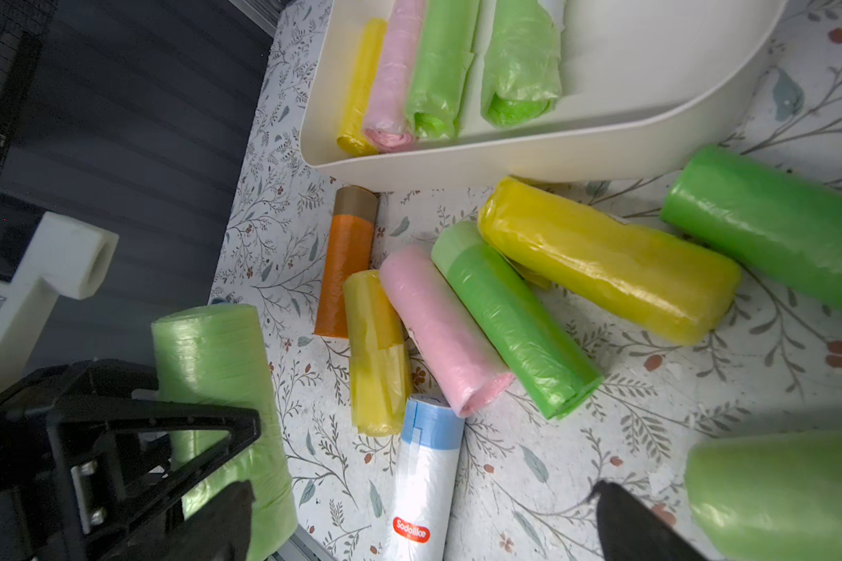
which way from the bright green roll located at (557, 373) is the gripper in the image, left or right?
[a] left
[b] right
[a] left
The spot occupied by the bright green roll located at (557, 373) is where the pink roll located at (464, 363) needs to end up; what move in the camera's left/right, up/down and forward/back directions gets it there?
[a] right: 2.0 inches / down: 0.0 inches / back: 1.3 inches
[b] left: 2.0 inches / down: 0.0 inches / back: 1.3 inches
[a] right: 2.0 inches / down: 0.0 inches / back: 1.3 inches
